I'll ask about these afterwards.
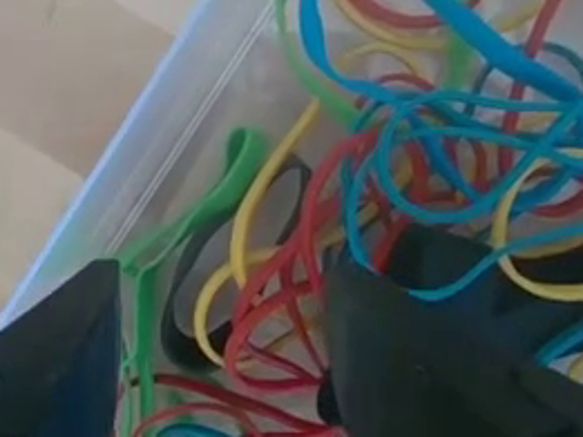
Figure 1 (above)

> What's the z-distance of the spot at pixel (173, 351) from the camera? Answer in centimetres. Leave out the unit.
19.7
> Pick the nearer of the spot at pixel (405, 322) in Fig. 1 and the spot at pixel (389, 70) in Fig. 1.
spot at pixel (405, 322) in Fig. 1
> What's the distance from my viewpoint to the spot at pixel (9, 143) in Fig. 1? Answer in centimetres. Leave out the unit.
19.8
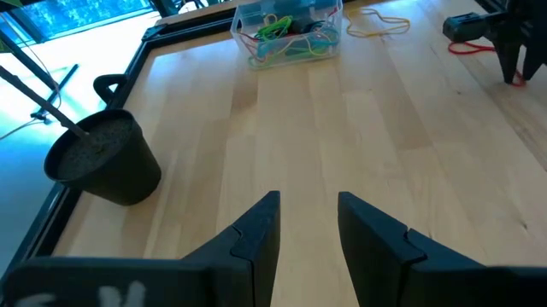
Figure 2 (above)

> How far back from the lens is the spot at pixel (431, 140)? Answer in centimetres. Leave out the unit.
35.3
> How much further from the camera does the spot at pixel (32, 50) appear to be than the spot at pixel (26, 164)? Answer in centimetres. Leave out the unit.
109.9
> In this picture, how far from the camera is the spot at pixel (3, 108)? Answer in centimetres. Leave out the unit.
266.6
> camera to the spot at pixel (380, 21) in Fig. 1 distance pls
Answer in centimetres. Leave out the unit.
18.8
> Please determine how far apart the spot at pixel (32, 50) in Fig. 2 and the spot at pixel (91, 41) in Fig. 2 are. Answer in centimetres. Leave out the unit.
61.1
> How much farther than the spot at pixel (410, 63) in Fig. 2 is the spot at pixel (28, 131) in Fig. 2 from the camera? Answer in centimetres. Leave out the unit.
188.0
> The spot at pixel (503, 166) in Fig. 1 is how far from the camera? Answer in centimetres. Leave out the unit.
17.4
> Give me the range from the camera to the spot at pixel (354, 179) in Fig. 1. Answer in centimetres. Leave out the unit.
16.6
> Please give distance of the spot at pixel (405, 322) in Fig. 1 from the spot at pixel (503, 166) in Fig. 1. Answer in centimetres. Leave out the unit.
9.9
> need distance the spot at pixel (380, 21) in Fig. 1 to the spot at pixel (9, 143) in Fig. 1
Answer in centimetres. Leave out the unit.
10.7
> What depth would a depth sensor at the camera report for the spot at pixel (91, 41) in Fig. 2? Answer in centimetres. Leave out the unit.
328.9
